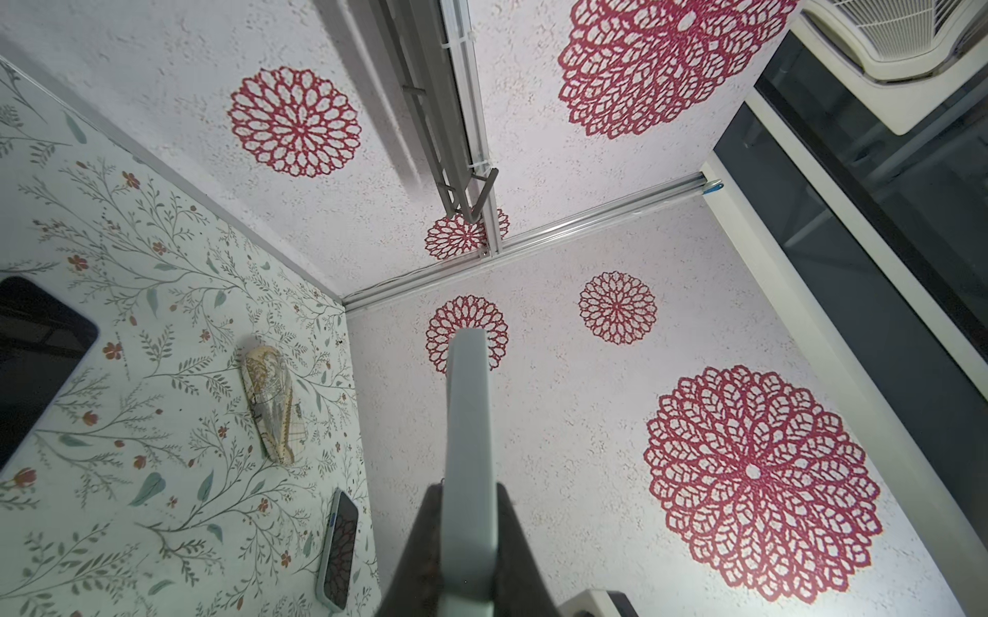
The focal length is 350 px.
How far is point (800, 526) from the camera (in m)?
0.62
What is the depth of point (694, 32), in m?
0.52
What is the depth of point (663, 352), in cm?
75.2
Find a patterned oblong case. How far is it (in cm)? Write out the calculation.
Position in the image: (276, 406)
Edges: (257, 347), (291, 464)
Apparent size = sqrt((291 - 257)^2 + (464 - 347)^2) = 122 px
Real size ≈ 15.6 cm
Depth = focal length * real size / apparent size = 350 * 15.6 / 122 = 44.8 cm
